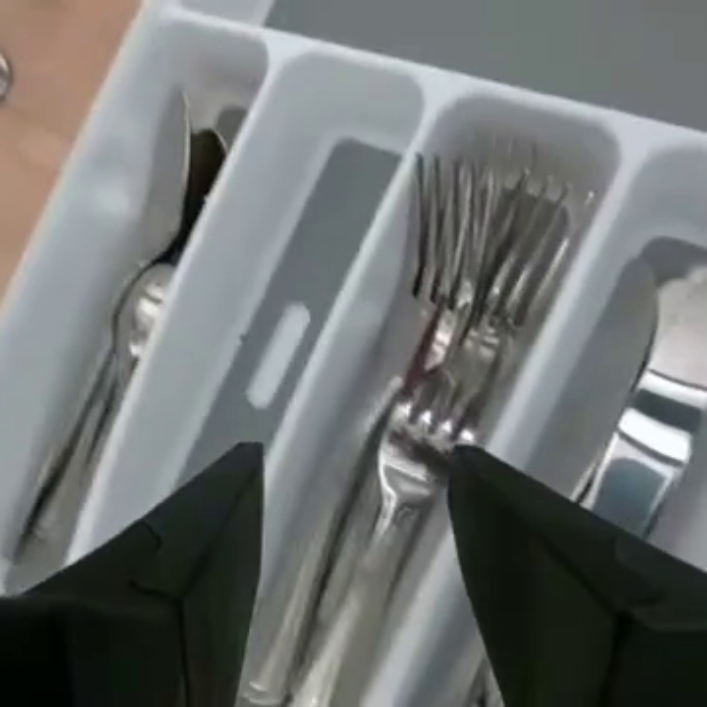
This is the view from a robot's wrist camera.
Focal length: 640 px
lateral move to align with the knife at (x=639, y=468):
8 cm to the right
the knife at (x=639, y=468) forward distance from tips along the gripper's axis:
6 cm
